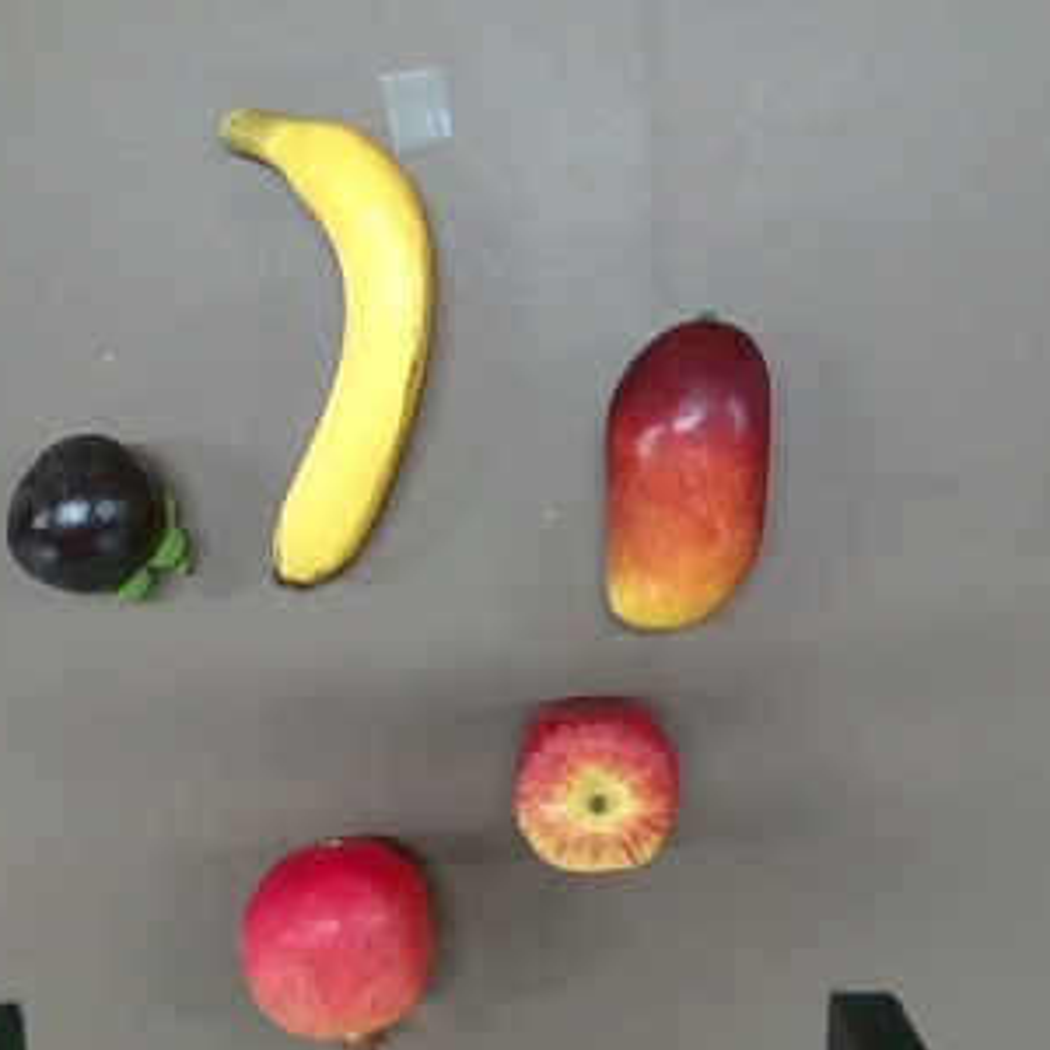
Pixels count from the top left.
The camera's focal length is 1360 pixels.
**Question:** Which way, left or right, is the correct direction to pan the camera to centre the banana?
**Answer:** left

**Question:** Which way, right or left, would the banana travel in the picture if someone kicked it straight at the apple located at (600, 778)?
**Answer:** right

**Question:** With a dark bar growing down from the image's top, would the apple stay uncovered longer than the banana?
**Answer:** yes

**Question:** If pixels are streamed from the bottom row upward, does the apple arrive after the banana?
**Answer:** no

